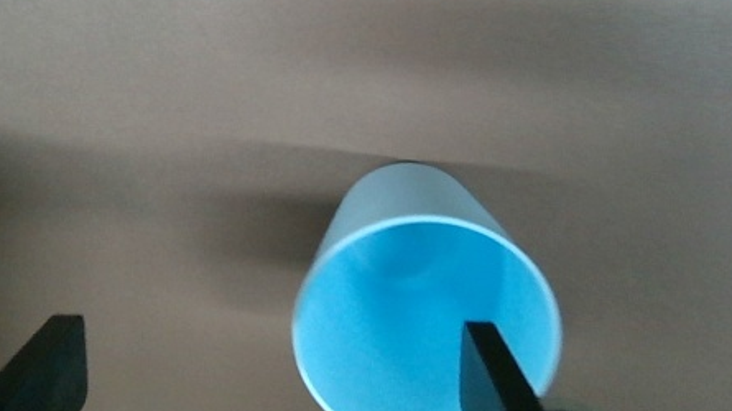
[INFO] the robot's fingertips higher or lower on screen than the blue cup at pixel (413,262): lower
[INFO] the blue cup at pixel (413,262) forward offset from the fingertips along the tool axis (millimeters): 99
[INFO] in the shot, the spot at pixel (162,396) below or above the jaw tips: below
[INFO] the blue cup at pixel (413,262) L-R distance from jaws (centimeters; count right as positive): 5
